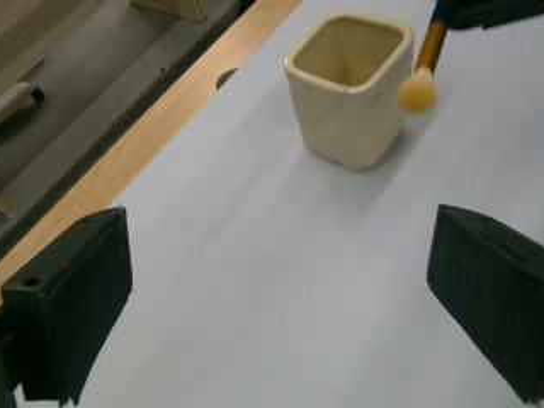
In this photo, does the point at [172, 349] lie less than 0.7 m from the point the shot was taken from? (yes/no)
yes
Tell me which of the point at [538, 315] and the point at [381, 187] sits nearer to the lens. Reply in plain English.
In this photo, of the point at [538, 315] and the point at [381, 187], the one closer to the camera is the point at [538, 315].
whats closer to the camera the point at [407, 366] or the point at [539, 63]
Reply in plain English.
Between the point at [407, 366] and the point at [539, 63], the one closer to the camera is the point at [407, 366].
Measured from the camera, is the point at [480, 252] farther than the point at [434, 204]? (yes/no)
no
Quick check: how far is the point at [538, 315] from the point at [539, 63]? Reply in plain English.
The vector from the point at [538, 315] to the point at [539, 63] has a length of 0.396 m.
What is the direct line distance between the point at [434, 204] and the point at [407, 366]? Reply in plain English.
The distance separating the point at [434, 204] and the point at [407, 366] is roughly 0.134 m.
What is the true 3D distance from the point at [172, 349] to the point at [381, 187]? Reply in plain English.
The real-world distance between the point at [172, 349] and the point at [381, 187] is approximately 0.235 m.
